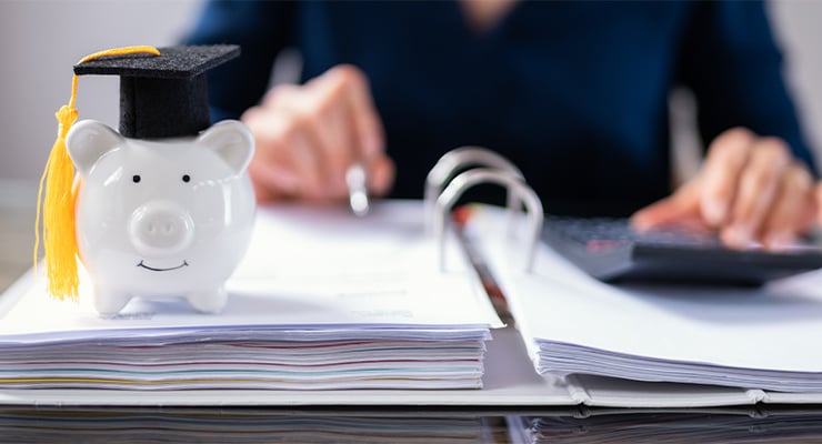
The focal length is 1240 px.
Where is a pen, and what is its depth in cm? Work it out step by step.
Pixel: (357, 189)
Opposite edges: (354, 163), (360, 215)
Apparent size = √((360 - 354)² + (215 - 163)²) = 52 px
Real size ≈ 4.0 cm
Depth = focal length × real size / apparent size = 1240 × 4.0 / 52 = 95.4 cm
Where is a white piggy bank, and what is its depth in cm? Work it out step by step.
Pixel: (161, 213)
Opposite edges: (77, 229), (252, 195)
Apparent size = √((252 - 77)² + (229 - 195)²) = 178 px
Real size ≈ 8.1 cm
Depth = focal length × real size / apparent size = 1240 × 8.1 / 178 = 56.4 cm
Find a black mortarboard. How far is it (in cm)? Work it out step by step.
Pixel: (162, 89)
Opposite edges: (74, 73), (239, 53)
Apparent size = √((239 - 74)² + (73 - 53)²) = 166 px
Real size ≈ 7.6 cm
Depth = focal length × real size / apparent size = 1240 × 7.6 / 166 = 56.8 cm
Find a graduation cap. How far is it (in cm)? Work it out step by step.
Pixel: (142, 115)
Opposite edges: (33, 258), (184, 47)
Apparent size = √((184 - 33)² + (258 - 47)²) = 259 px
Real size ≈ 11.9 cm
Depth = focal length × real size / apparent size = 1240 × 11.9 / 259 = 57.0 cm
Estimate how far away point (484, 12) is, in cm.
121.4
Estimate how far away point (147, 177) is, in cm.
55.8
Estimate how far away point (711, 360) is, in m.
0.562
